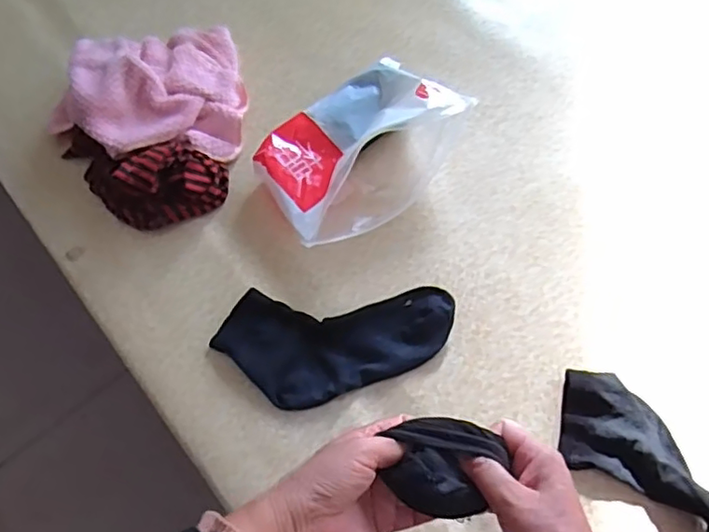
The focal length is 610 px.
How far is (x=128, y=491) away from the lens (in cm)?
152.4

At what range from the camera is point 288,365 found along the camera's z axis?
0.623m

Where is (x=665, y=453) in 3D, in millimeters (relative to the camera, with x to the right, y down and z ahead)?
(288, 173, 563)

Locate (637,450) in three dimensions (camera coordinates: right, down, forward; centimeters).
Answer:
(26.2, 17.0, 56.4)

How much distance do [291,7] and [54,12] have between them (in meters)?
0.331

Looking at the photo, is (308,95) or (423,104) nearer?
(423,104)

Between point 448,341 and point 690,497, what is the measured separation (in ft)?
0.828

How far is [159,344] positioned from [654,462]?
49.3 centimetres

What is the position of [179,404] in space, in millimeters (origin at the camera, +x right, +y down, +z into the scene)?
(-175, 139, 613)

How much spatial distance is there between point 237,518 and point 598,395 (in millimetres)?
364

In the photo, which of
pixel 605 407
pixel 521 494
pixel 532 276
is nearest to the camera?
pixel 521 494

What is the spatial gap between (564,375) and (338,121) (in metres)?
0.373

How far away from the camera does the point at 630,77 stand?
31.07 inches

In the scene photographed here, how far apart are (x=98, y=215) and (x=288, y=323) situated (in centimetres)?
26.9

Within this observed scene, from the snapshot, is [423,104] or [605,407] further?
[423,104]

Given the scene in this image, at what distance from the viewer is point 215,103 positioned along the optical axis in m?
0.719

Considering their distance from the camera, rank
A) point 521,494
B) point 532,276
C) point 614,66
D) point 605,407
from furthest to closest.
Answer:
point 614,66
point 532,276
point 605,407
point 521,494

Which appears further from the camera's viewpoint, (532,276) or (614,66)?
(614,66)

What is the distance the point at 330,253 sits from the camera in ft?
2.215

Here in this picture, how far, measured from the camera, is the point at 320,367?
61.9 cm

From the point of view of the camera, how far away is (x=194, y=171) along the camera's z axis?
67.6cm

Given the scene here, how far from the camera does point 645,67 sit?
0.788 metres

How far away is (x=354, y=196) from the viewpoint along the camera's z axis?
702mm
